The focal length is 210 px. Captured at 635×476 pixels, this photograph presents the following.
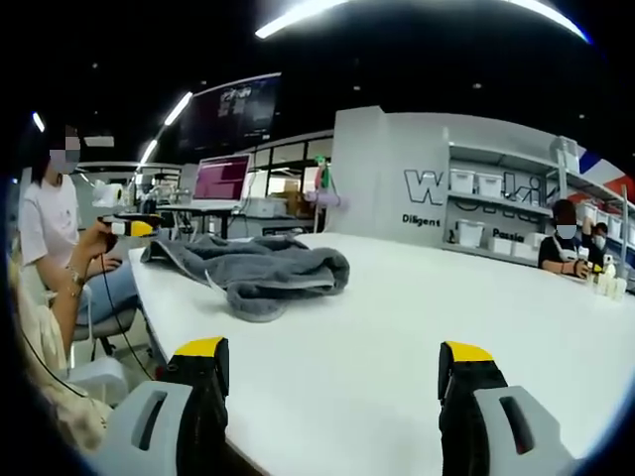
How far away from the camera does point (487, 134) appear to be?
1959 millimetres

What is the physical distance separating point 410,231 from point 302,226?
1501mm

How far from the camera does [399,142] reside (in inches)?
102.99

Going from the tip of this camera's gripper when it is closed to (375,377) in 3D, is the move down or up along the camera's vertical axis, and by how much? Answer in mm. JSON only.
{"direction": "down", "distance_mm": 54}

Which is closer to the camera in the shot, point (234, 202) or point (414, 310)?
point (414, 310)

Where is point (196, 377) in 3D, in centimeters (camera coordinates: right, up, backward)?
(-5.7, -5.5, -6.3)

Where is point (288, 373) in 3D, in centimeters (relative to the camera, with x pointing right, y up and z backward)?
(-3.5, -10.3, -14.9)

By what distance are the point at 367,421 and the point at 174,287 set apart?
0.327 meters

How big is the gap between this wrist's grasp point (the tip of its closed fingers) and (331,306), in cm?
16.2

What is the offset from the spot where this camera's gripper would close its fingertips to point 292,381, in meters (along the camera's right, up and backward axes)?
(-0.041, -0.049, -0.012)

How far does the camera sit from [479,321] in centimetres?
24.3

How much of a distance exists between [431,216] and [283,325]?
2773 millimetres

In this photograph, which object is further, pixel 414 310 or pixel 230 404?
pixel 414 310

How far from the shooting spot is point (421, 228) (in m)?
2.649

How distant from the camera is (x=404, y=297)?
0.338m

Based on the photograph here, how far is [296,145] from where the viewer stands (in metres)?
4.247

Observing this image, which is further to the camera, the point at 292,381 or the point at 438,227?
the point at 438,227

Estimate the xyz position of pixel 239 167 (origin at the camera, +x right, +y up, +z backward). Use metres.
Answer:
(-0.413, 0.370, -0.842)

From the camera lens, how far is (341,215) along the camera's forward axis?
3.058 m

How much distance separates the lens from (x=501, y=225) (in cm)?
204.7

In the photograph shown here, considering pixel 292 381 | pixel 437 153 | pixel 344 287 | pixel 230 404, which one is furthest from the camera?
pixel 437 153

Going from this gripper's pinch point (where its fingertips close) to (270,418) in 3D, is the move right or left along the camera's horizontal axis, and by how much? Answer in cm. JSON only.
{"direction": "left", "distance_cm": 5.0}

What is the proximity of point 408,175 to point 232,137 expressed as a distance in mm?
2458

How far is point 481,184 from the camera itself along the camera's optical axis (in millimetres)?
1688

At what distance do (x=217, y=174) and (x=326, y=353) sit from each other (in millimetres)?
990

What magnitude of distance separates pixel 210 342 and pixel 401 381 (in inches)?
5.84

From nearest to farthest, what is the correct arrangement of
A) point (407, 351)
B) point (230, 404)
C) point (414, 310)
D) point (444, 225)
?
point (230, 404), point (407, 351), point (414, 310), point (444, 225)
